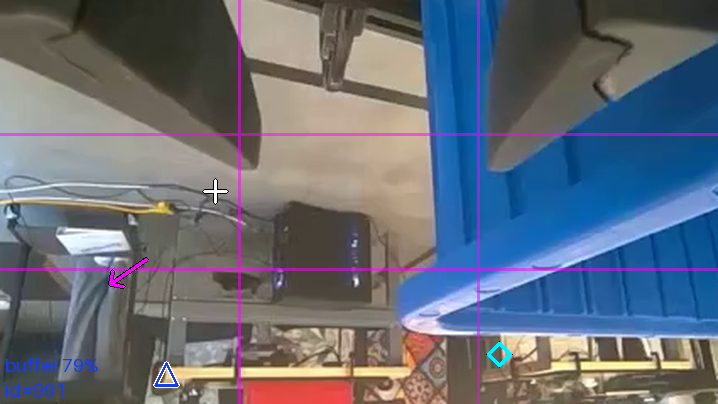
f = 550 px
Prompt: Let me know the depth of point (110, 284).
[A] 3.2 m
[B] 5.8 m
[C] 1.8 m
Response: [A] 3.2 m

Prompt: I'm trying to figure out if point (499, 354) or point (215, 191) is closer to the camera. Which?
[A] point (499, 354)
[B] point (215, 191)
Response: [B] point (215, 191)

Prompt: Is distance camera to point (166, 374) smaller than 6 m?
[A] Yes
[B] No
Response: [A] Yes

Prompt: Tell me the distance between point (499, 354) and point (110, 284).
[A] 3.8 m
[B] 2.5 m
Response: [B] 2.5 m

